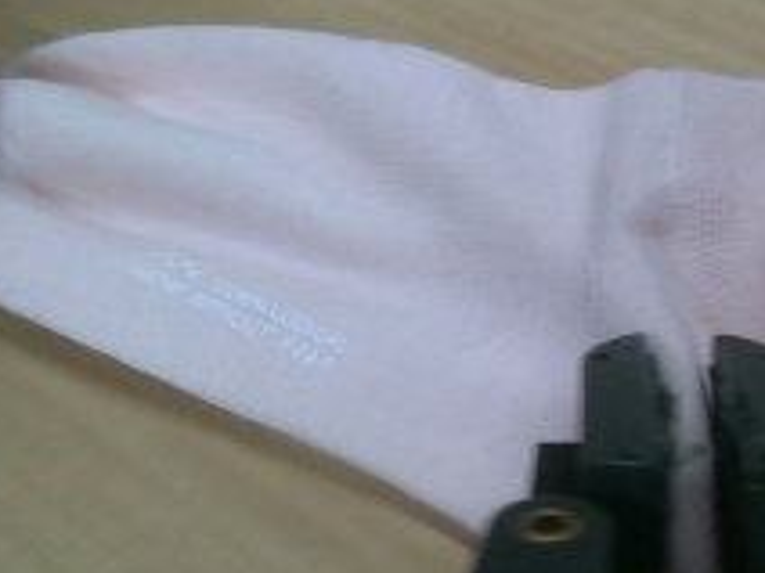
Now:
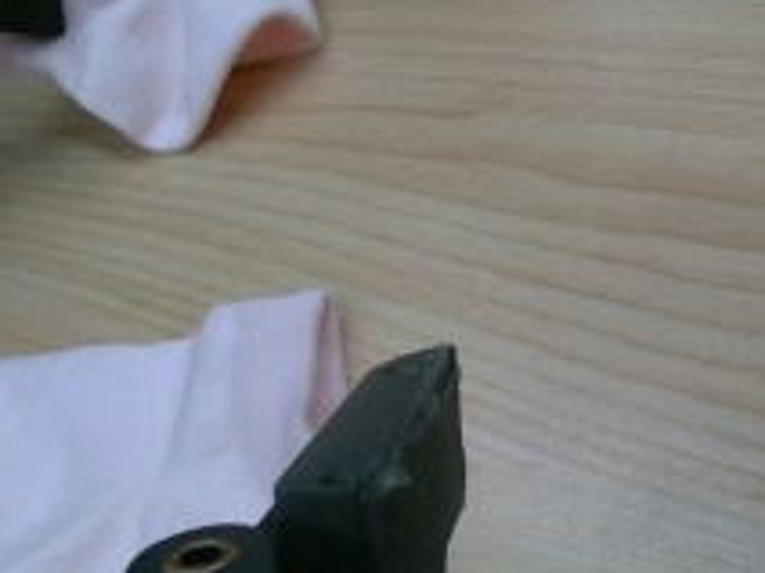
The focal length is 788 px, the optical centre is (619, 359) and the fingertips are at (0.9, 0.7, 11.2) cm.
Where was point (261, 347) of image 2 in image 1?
[714, 122]
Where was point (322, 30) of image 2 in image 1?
out of view
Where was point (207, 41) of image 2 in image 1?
out of view
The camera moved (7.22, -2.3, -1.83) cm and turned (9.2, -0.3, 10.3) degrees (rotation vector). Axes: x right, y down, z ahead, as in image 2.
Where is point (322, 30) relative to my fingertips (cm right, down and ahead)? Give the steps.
In image 1: out of view, so can't triangulate
Depth by eye ≈ 24.2 cm
Right of the camera = (x - centre x) × depth / focal length = (322 - 619) × 24.2 / 788 = -9.1 cm
Down from the camera = (y - centre y) × depth / focal length = (30 - 359) × 24.2 / 788 = -10.1 cm
Offset = (right, down, depth) - fingertips = (-9.1, -10.1, 24.2) - (0.9, 0.7, 11.2) = (-10.0, -10.8, 13.0) cm
Would closing now pinch that exact spot? no
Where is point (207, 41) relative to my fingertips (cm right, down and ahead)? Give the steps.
In image 1: out of view, so can't triangulate
Depth by eye ≈ 22.5 cm
Right of the camera ≈ -11.9 cm
Down from the camera ≈ -9.2 cm
Offset = (right, down, depth) - fingertips = (-11.9, -9.2, 22.5) - (0.9, 0.7, 11.2) = (-12.8, -9.9, 11.3) cm
Would closing now pinch that exact spot? no
